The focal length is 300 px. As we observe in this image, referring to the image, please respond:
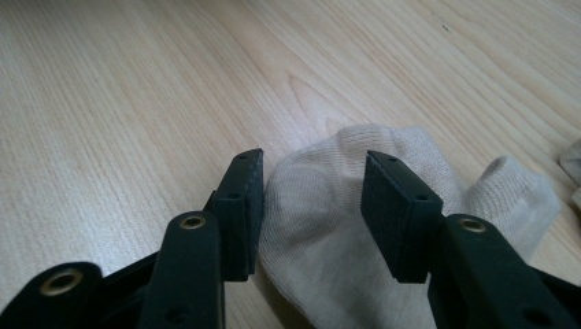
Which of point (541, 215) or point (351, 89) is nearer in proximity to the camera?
point (541, 215)

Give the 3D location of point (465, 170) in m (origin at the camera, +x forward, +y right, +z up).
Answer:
(0.135, 0.080, -0.003)

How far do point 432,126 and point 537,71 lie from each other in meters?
0.088

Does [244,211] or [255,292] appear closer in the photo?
[244,211]

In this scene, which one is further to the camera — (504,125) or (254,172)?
(504,125)

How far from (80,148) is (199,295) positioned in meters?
0.106

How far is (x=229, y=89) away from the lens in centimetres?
14.2

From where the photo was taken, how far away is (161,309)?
0.043m

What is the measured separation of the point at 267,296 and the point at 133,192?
64mm

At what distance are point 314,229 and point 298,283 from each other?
1.6cm

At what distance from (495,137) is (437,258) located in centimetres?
11.4

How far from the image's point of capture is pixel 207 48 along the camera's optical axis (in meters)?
0.153

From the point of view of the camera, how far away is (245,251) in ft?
0.223

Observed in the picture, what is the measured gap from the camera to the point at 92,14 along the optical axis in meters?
0.155

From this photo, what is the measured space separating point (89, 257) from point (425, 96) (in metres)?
0.163

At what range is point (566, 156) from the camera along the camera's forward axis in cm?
14.0

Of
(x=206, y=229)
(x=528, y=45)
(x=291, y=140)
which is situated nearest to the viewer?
(x=206, y=229)

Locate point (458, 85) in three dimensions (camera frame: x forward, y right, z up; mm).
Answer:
(160, 91, 42)

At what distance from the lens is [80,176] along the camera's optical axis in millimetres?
115

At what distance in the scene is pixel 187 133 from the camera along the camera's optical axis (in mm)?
129

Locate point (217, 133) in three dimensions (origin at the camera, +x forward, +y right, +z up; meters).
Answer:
(0.130, -0.032, 0.013)

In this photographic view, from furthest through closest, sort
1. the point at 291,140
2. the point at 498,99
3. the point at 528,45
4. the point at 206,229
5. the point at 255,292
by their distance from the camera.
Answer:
the point at 528,45 > the point at 498,99 > the point at 291,140 > the point at 255,292 > the point at 206,229

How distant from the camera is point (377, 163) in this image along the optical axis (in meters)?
0.084
